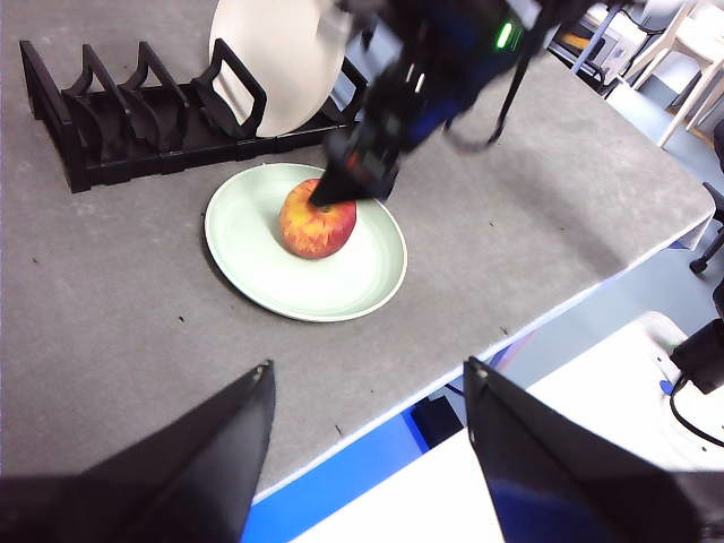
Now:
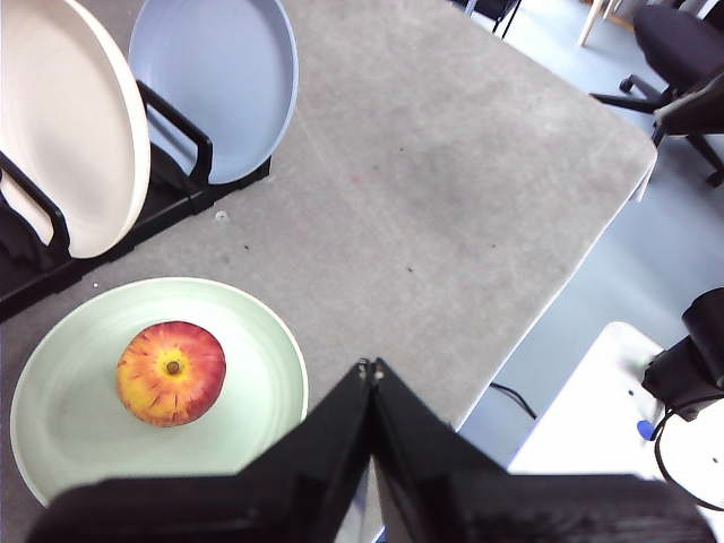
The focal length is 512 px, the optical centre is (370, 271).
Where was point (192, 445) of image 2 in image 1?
[317, 277]
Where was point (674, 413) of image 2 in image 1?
[694, 384]
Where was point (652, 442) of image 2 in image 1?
[669, 396]
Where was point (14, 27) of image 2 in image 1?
out of view
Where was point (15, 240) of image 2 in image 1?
[218, 116]
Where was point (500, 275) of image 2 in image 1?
[564, 250]
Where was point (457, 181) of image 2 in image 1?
[540, 178]
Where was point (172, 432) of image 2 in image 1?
[304, 265]
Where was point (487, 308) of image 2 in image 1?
[549, 267]
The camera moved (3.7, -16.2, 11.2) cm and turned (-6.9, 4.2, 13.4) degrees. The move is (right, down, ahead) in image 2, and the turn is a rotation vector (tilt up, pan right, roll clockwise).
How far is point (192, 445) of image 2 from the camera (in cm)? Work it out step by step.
Same point in image 1: (317, 277)
Lens distortion: small
Without the rotation = (317, 277) rotated by (6.9, -4.2, -13.4) degrees = (274, 232)
Disparity in y = 232 - 445 = -213 px
Pixels from centre = 232 - 271 = -39 px
Depth = (focal length · move down - pixels from centre · move ahead) / disparity = (512 · (-16.2) - (-39) · 11.2) / (-213) = (-8294.4 - (-436.8)) / (-213) = -7857.6 / (-213) = 36.9 cm
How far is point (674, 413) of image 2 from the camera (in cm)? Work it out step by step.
Same point in image 1: (694, 384)
Lens distortion: small
Without the rotation = (694, 384) rotated by (6.9, -4.2, -13.4) degrees = (650, 249)
Disparity in y = 249 - 413 = -164 px
Pixels from centre = 249 - 271 = -22 px
Depth = (focal length · move down - pixels from centre · move ahead) / disparity = (512 · (-16.2) - (-22) · 11.2) / (-164) = (-8294.4 - (-246.4)) / (-164) = -8048 / (-164) = 49.1 cm
